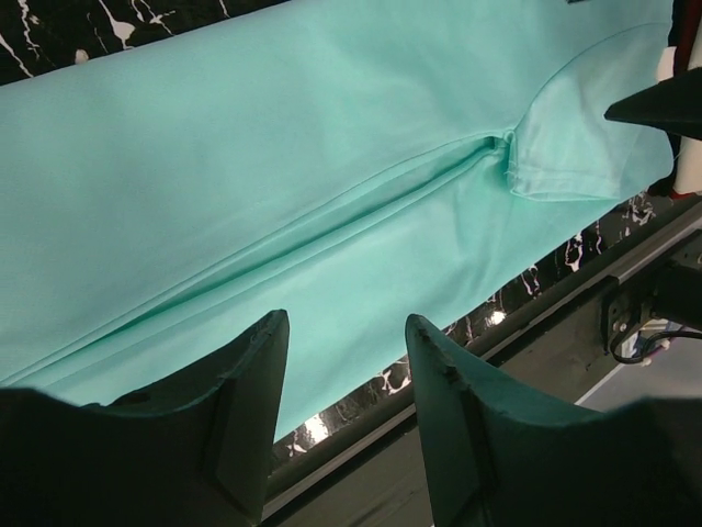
Q1. For this image, determine the depth of the point at 58,171.
A1. Roughly 18.2 cm

Q2. For this image, determine the depth of the point at 587,336.
A2. Roughly 44.3 cm

Q3. For this image, determine the depth of the point at 576,323.
A3. Roughly 42.8 cm

